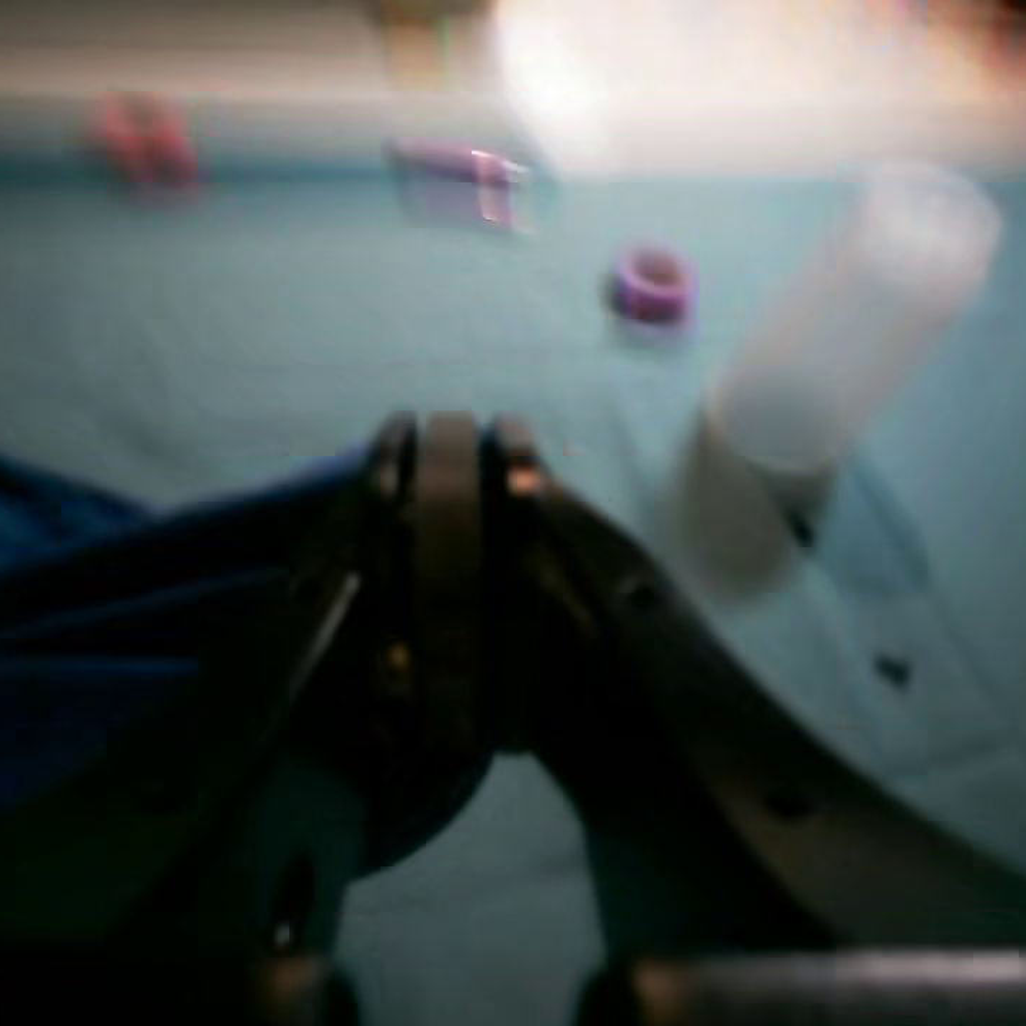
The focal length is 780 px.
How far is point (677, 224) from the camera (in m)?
0.524
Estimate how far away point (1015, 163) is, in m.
0.666
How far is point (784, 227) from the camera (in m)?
0.545
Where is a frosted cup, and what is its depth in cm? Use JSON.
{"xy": [892, 275], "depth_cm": 32.3}
